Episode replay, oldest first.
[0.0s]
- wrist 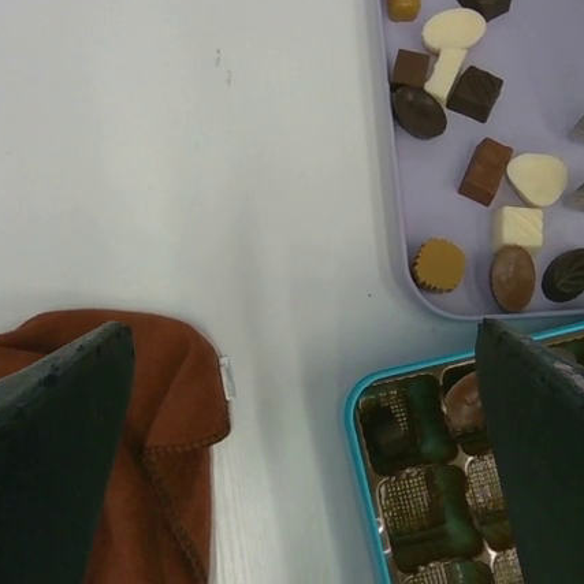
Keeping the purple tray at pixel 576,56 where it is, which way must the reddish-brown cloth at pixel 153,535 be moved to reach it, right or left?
right

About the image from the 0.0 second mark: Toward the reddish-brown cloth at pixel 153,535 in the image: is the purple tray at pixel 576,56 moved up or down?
down

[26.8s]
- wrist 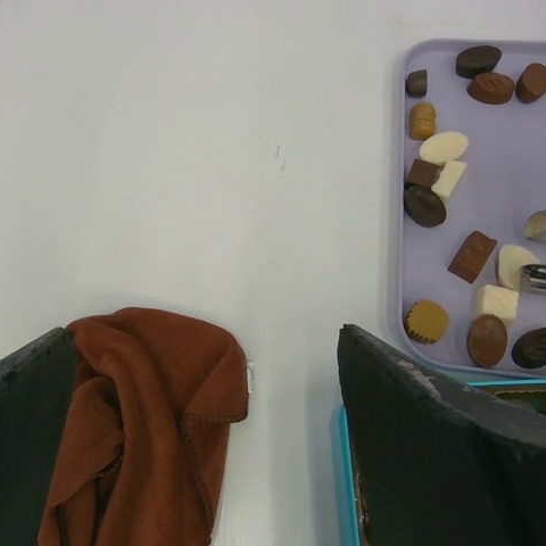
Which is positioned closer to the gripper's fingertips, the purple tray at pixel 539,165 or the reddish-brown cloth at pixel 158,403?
reddish-brown cloth

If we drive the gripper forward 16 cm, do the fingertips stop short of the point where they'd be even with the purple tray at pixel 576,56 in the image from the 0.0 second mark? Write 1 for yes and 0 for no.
1

